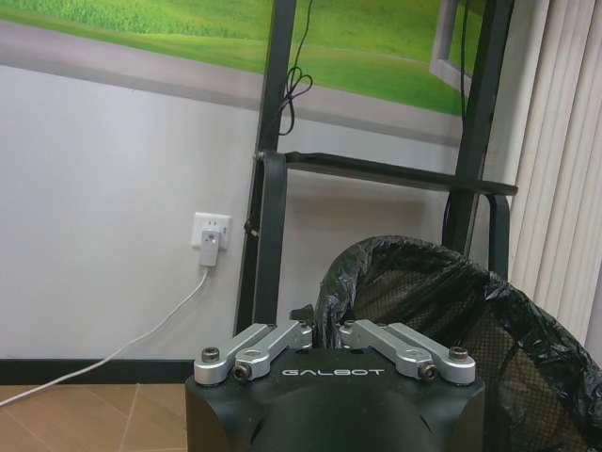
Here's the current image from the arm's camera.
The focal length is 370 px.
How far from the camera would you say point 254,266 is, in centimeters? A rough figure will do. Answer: It's about 79 centimeters away.
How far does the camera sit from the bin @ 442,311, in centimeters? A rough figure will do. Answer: About 28 centimeters from the camera.
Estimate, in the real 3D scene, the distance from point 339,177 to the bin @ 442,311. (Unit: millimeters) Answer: Best guess: 706 millimeters.
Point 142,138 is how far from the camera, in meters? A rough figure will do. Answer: It's 0.83 meters away.
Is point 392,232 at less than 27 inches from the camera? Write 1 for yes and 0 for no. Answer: 0
